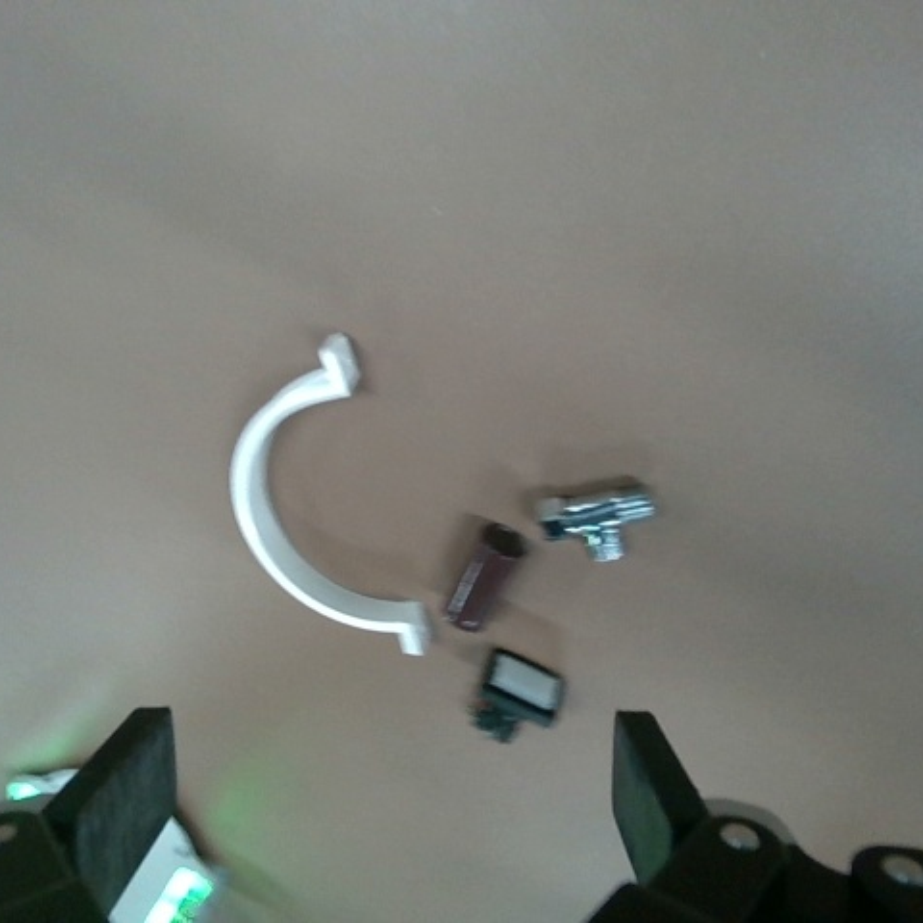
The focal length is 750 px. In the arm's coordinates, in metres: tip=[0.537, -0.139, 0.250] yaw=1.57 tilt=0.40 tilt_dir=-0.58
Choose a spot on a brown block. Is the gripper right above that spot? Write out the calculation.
Brown block: pixel (483, 573)
Spot straight below the gripper: (528, 392)
Error right in the image ≈ -0.020 m
Error up in the image ≈ -0.103 m
Image right, in the arm's axes = (cos(yaw), sin(yaw)) = (cos(1.57), sin(1.57)) = (0.001, 1.000)
Image up, in the arm's axes = (-sin(yaw), cos(yaw)) = (-1.000, 0.001)
Move = error right · image right + error up · image up = -0.020 · (0.001, 1.000) + (-0.103) · (-1.000, 0.001) = (0.103, -0.020) m
Target = tip + move = (0.537, -0.139) + (0.103, -0.020) = (0.640, -0.159) m
Length of the move = √(0.103² + (-0.020)²) = 0.105 m
Lined up (within 0.02 m)? 0.105 ≥ 0.02, so no
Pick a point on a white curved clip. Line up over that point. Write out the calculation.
White curved clip: pixel (252, 497)
Spot straight below the gripper: (528, 392)
Error right in the image ≈ -0.162 m
Error up in the image ≈ -0.071 m
Image right, in the arm's axes = (cos(yaw), sin(yaw)) = (cos(1.57), sin(1.57)) = (0.001, 1.000)
Image up, in the arm's axes = (-sin(yaw), cos(yaw)) = (-1.000, 0.001)
Move = error right · image right + error up · image up = -0.162 · (0.001, 1.000) + (-0.071) · (-1.000, 0.001) = (0.071, -0.162) m
Target = tip + move = (0.537, -0.139) + (0.071, -0.162) = (0.608, -0.301) m
Length of the move = √(0.071² + (-0.162)²) = 0.177 m
Lined up before the move (within 0.02 m)? 0.177 ≥ 0.02, so no
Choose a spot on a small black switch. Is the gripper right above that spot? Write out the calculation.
Small black switch: pixel (522, 689)
Spot straight below the gripper: (528, 392)
Error right in the image ≈ 0.004 m
Error up in the image ≈ -0.184 m
Image right, in the arm's axes = (cos(yaw), sin(yaw)) = (cos(1.57), sin(1.57)) = (0.001, 1.000)
Image up, in the arm's axes = (-sin(yaw), cos(yaw)) = (-1.000, 0.001)
Move = error right · image right + error up · image up = 0.004 · (0.001, 1.000) + (-0.184) · (-1.000, 0.001) = (0.184, 0.004) m
Target = tip + move = (0.537, -0.139) + (0.184, 0.004) = (0.721, -0.135) m
Length of the move = √(0.184² + 0.004²) = 0.184 m
Lined up (within 0.02 m)? 0.184 ≥ 0.02, so no
